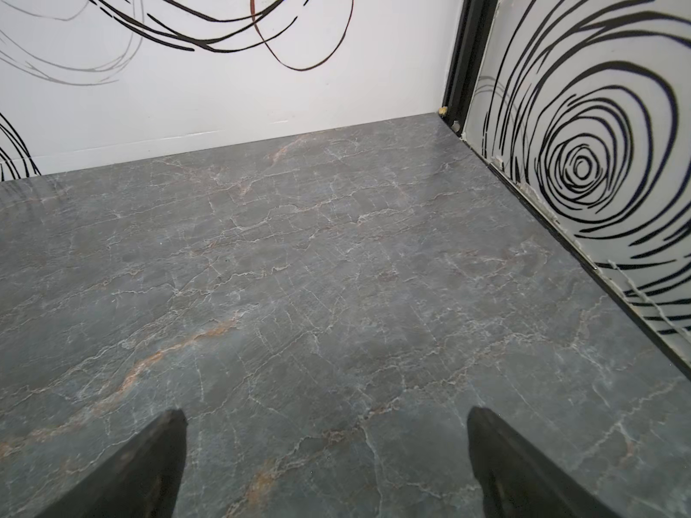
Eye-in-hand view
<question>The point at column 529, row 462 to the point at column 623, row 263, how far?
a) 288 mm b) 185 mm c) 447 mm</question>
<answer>a)</answer>
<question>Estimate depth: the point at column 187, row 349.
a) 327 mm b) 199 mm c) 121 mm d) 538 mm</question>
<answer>b)</answer>
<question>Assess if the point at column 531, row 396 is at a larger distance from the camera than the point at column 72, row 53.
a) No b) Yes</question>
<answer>a)</answer>
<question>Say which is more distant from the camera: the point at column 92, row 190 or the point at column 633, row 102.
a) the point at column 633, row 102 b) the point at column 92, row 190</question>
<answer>b)</answer>
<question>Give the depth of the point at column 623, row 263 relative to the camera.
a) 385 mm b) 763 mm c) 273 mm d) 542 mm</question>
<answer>c)</answer>
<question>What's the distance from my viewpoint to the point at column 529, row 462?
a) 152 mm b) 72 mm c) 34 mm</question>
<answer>b)</answer>
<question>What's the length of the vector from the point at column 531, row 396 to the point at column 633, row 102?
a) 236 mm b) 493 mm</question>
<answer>a)</answer>
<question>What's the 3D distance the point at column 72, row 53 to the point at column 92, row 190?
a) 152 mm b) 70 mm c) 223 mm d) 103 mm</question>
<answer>a)</answer>
